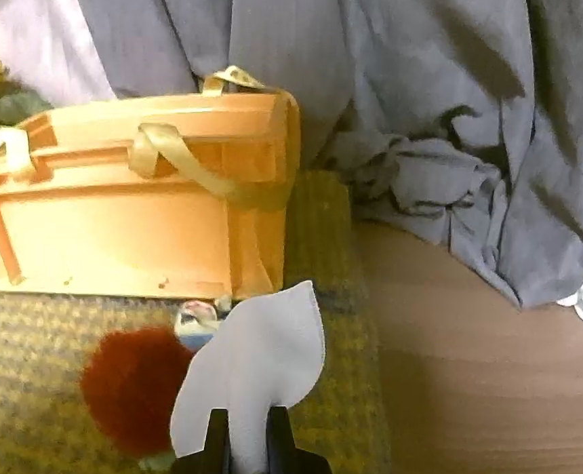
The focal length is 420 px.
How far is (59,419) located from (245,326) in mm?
188

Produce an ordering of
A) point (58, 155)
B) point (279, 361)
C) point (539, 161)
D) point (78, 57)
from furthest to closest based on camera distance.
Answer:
point (78, 57)
point (539, 161)
point (58, 155)
point (279, 361)

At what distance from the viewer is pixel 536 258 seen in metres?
0.362

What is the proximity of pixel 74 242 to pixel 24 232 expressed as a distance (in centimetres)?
5.2

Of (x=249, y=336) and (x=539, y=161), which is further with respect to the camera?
(x=539, y=161)

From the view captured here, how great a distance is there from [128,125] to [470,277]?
0.403 meters

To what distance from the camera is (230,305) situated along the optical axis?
32.7 cm

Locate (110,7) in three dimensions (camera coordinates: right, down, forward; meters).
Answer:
(-0.194, -0.275, 0.398)

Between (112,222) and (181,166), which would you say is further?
(112,222)

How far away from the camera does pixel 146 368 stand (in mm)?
194

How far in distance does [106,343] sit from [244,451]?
143 millimetres

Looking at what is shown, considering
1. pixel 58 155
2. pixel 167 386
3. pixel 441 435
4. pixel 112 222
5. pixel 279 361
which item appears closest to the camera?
pixel 279 361

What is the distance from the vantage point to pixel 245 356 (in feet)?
0.400

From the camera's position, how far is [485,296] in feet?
1.258

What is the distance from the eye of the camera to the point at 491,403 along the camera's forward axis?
267mm

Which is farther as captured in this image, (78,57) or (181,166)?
(78,57)

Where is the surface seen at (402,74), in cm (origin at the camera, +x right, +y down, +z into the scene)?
(12.9, -18.9, 44.5)

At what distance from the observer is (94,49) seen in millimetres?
510

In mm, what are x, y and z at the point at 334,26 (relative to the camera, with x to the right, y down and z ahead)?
(51, -232, 415)

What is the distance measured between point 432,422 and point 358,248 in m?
0.224

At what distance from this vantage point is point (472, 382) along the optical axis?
0.285m

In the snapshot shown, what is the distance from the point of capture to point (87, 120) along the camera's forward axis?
0.427m

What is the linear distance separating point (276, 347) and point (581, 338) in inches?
14.35
